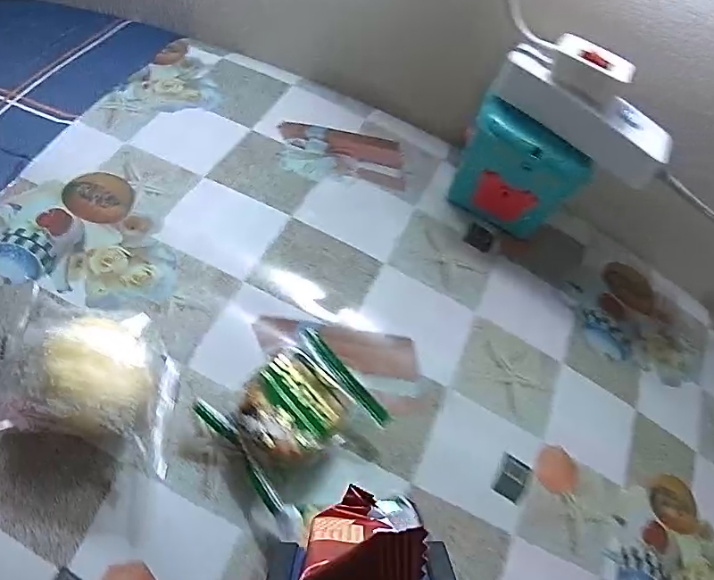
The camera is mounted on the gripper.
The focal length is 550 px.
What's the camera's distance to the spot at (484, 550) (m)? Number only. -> 0.258
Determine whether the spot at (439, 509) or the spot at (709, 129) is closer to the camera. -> spot at (439, 509)
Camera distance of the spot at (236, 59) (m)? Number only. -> 0.435
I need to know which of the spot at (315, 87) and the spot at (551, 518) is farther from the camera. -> spot at (315, 87)
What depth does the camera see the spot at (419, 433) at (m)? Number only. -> 0.286
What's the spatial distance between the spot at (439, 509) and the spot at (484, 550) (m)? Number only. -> 0.033
